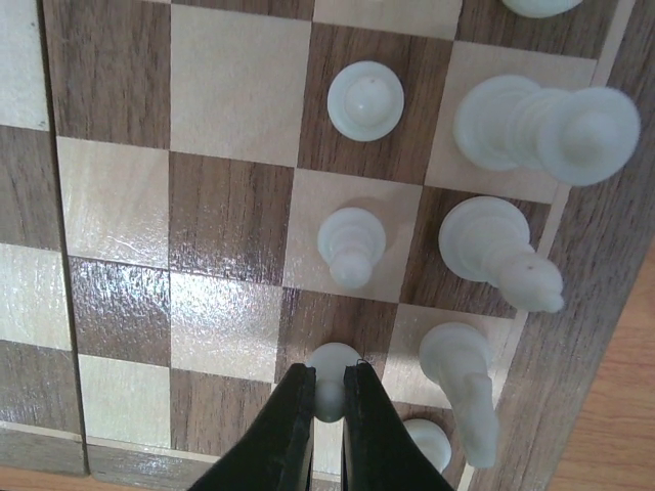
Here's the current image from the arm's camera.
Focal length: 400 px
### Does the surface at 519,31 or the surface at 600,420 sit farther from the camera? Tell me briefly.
The surface at 600,420 is farther.

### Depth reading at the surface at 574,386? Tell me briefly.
Roughly 107 mm.

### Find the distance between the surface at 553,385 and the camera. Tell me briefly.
Roughly 108 mm from the viewpoint.

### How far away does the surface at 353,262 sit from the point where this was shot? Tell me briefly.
It's 76 mm away.

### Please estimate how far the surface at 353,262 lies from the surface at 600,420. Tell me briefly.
About 125 mm apart.

